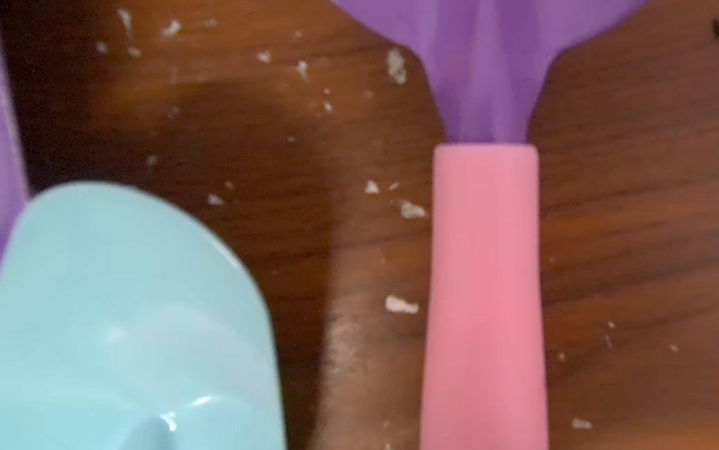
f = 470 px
How far are the spot at pixel x=25, y=183 and the spot at pixel x=210, y=172 from each other, in inches? Tell me briefly. Estimated: 1.3 inches.
Estimate the distance that separates the spot at pixel x=564, y=258 and the spot at pixel x=130, y=381. (Unit: inches) Tell me briefly. Somewhere around 3.7 inches.
camera to the spot at pixel x=564, y=258 distance pls
(Unit: inches) Tell me briefly. About 3.8 inches.
From the camera, how far is the spot at pixel x=706, y=199, in inches? Tell me briefly. 3.5 inches or so.
How far back from the lens is the spot at pixel x=581, y=444, in inches? Tell me briefly. 4.1 inches from the camera.
Kindly provide the distance between the spot at pixel x=407, y=78 and the spot at pixel x=706, y=199. (Unit: inches) Tell me briefly. Best guess: 2.7 inches.
